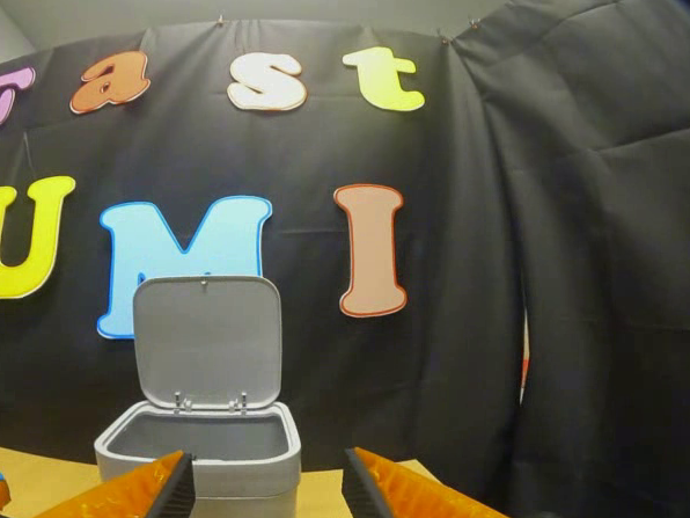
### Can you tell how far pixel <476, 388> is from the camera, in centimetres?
74.0 centimetres.

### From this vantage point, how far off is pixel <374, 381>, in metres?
0.732 metres.

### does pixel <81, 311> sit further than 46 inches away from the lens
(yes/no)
No.

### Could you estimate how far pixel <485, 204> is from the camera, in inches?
31.4 inches.

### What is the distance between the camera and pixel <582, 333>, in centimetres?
60.2 centimetres.

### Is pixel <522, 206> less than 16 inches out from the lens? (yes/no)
No.

